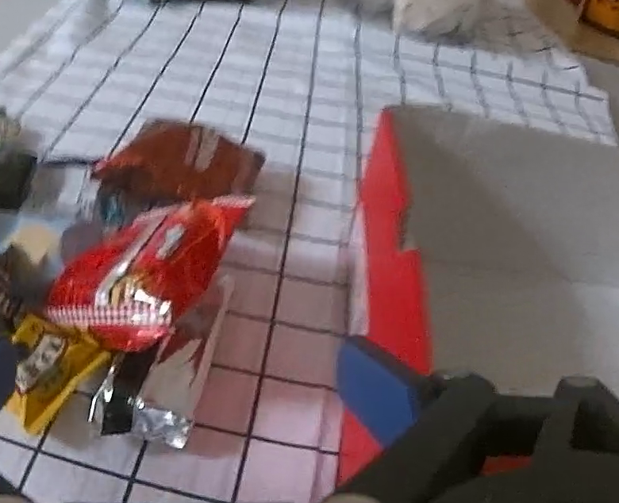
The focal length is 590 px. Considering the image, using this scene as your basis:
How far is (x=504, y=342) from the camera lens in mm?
357

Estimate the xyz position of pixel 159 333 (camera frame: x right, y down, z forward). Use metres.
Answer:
(-0.065, 0.037, 0.253)

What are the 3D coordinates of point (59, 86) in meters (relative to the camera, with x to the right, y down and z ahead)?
(-0.223, -0.149, 0.484)

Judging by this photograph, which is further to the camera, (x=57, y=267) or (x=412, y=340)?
(x=57, y=267)

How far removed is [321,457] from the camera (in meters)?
0.281

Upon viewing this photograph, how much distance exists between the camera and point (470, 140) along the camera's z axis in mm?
336

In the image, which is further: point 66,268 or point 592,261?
point 592,261

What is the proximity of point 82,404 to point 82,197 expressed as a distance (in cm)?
14.3

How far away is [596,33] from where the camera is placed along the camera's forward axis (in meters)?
0.841

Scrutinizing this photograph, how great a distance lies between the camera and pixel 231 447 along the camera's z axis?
27.5 cm

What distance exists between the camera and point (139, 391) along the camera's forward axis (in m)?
0.264

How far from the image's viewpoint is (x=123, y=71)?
519mm

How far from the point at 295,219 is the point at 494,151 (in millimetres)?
145

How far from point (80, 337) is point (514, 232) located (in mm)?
275

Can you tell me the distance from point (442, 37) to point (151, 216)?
536 millimetres

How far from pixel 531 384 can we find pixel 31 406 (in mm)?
279

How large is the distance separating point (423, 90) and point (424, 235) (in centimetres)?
27.5

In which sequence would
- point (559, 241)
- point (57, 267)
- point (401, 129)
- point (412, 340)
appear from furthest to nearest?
point (559, 241), point (401, 129), point (57, 267), point (412, 340)

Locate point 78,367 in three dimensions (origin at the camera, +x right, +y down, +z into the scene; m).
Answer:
(-0.111, 0.059, 0.272)

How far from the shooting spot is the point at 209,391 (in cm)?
29.6

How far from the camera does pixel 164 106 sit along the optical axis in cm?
48.7

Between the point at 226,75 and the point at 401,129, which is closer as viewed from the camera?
the point at 401,129

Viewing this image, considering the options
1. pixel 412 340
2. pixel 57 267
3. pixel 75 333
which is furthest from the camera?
pixel 57 267
